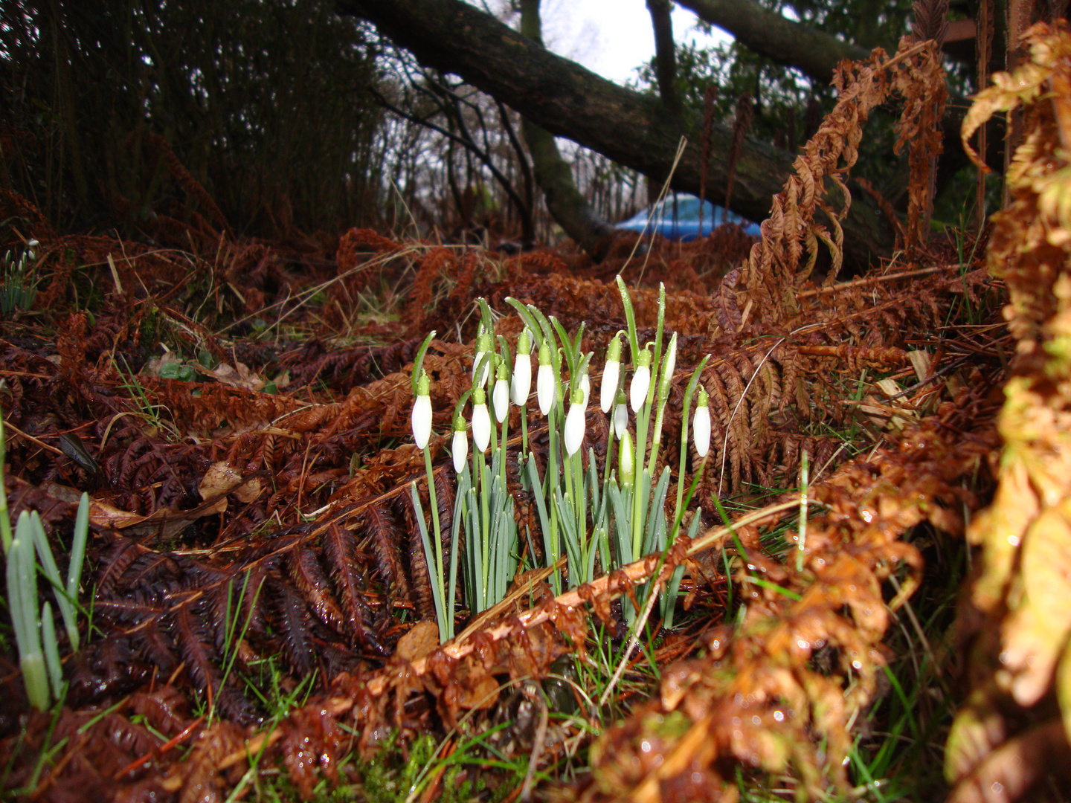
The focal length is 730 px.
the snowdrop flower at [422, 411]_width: 0.8 centimetres
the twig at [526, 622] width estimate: 0.6 centimetres
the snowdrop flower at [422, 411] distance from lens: 30.3 centimetres
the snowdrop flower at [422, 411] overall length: 3.2 centimetres
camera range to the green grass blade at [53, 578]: 26.9 centimetres
